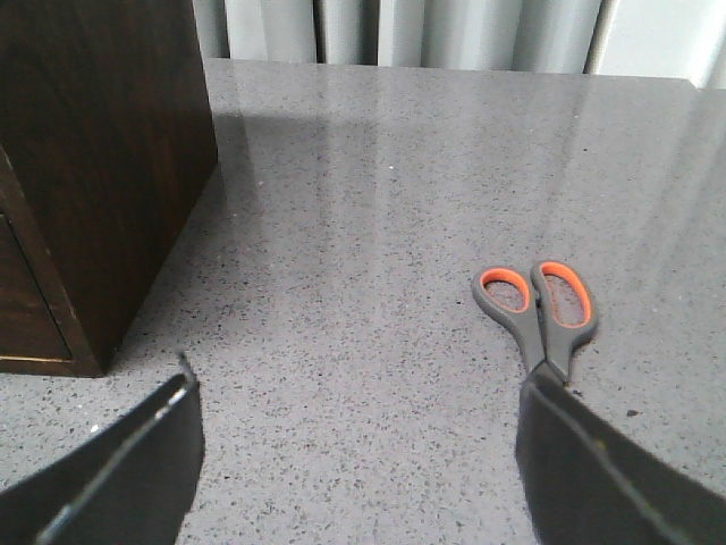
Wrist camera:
Input: At what distance from the camera does the scissors at (548, 341) appear? (in mm) A rough figure will do. Use a full sentence.
Output: Relative to the camera, the scissors at (548, 341) sit at a depth of 338 mm.
Input: What's the horizontal offset of the scissors at (548, 341) from the tool tip in this view? (in mm) A rough figure will do. Use a full sentence.
Output: Centering the tool tip on the scissors at (548, 341) calls for a sideways translation of 112 mm to the right.
Input: how far are the fingertips from the drawer at (28, 332)? (in mm) A rough figure will do. Tell me briefly.
Output: The drawer at (28, 332) lies roughly 258 mm from the fingertips.
